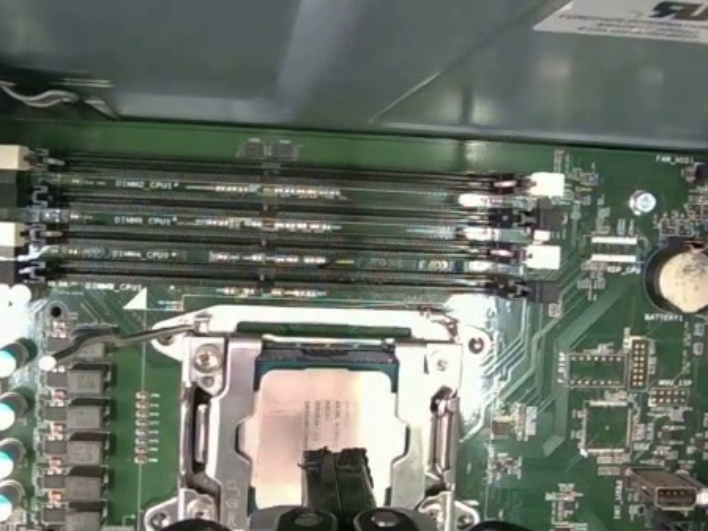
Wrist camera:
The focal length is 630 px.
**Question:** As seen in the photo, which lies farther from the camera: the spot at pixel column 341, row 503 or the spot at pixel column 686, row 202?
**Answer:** The spot at pixel column 686, row 202

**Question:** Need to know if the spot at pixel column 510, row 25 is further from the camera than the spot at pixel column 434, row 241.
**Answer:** No

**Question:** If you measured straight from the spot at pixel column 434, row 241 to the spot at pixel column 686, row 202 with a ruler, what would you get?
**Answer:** Roughly 8.5cm

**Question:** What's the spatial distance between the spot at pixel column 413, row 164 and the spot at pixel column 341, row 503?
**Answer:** Roughly 10.1cm

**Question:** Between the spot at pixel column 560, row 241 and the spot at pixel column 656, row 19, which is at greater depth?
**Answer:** The spot at pixel column 560, row 241

